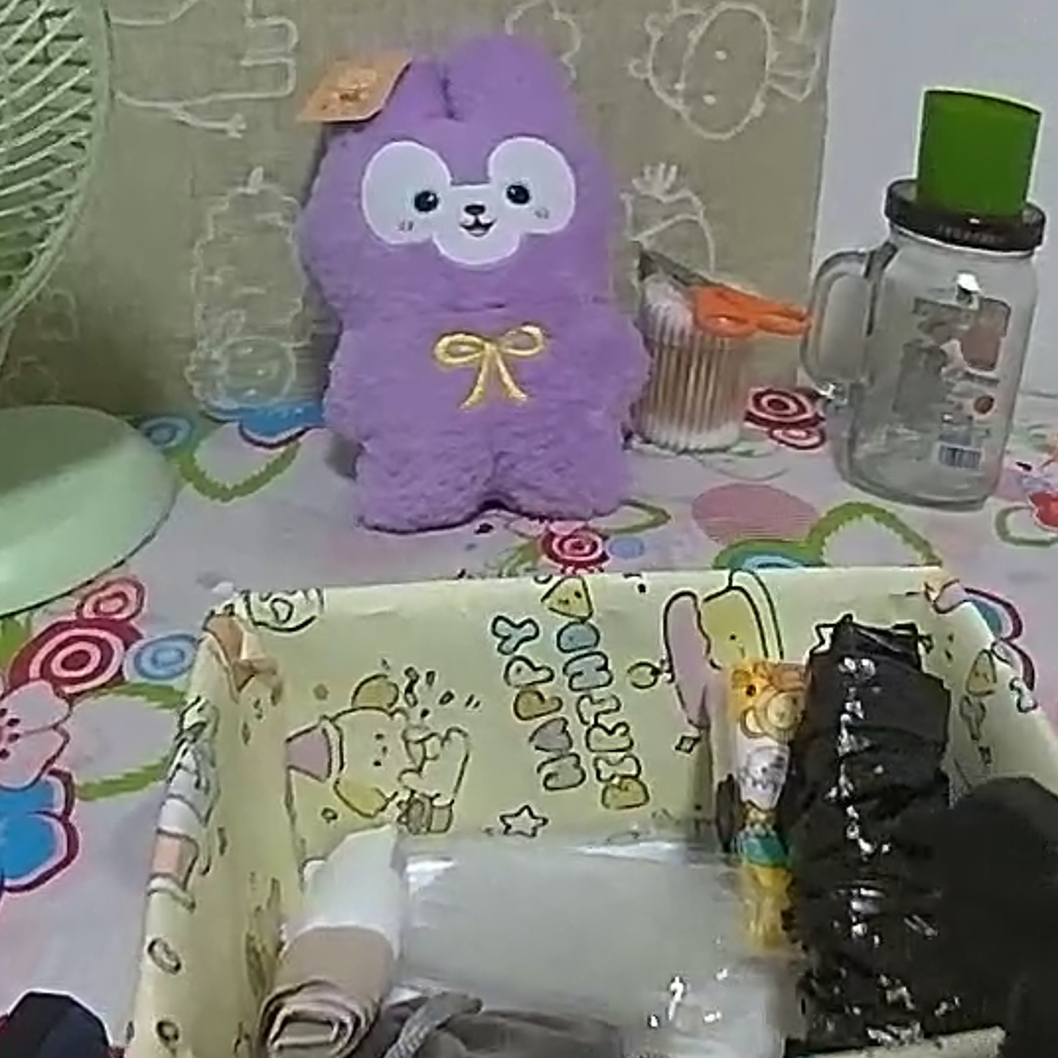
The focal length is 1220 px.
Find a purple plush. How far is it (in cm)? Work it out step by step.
Pixel: (472, 283)
Opposite edges: (320, 306), (621, 264)
Span in pixels = √((621 − 320)² + (306 − 264)²) = 304 px
True span ≈ 13.1 cm
Depth = focal length × true span ÷ span in pixels = 1220 × 13.1 ÷ 304 = 52.6 cm
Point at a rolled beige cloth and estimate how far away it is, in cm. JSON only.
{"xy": [330, 974], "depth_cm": 25.3}
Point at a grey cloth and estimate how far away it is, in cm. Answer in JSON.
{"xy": [488, 1053], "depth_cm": 24.4}
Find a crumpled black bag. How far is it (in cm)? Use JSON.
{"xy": [873, 855], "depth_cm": 25.6}
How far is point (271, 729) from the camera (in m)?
0.307
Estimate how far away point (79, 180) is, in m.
0.369
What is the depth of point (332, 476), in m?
0.552
